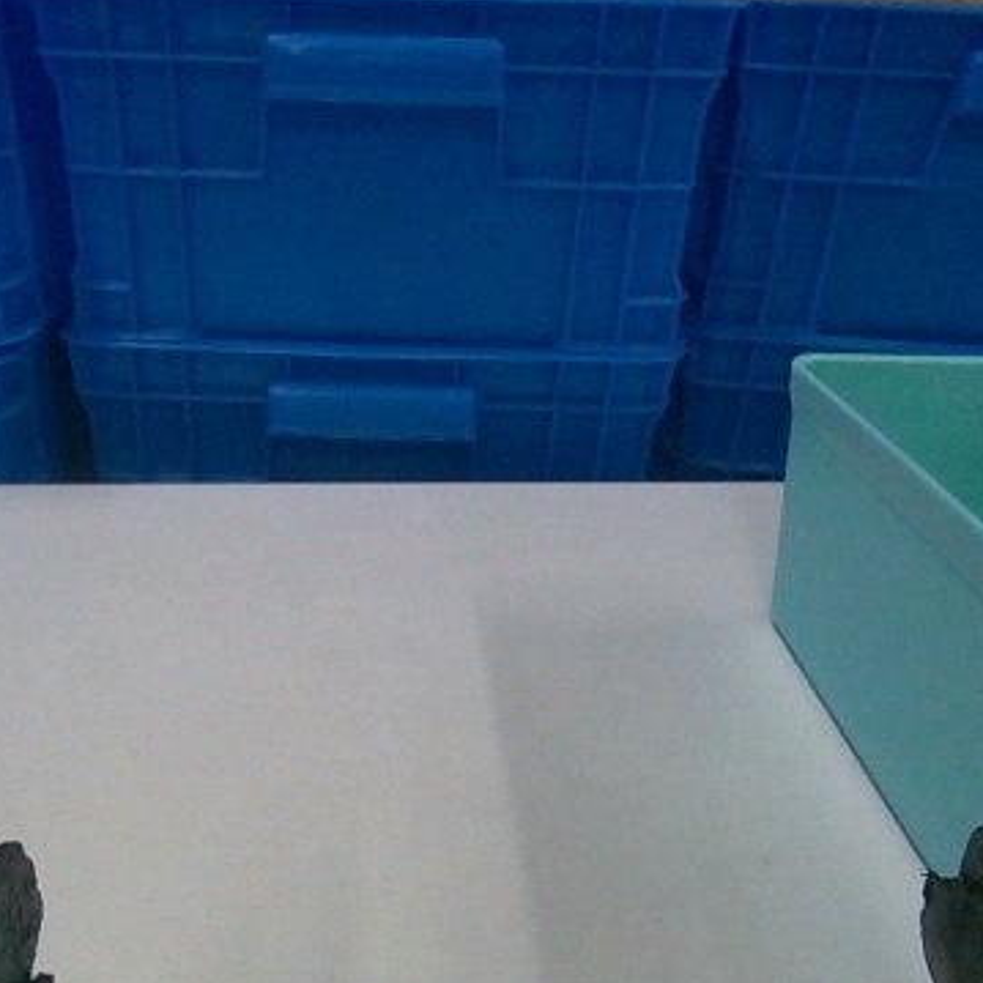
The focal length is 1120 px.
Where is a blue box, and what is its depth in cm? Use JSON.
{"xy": [412, 157], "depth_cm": 49.6}
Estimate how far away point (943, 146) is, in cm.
52.7
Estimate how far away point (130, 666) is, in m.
0.395
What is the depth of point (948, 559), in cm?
28.2
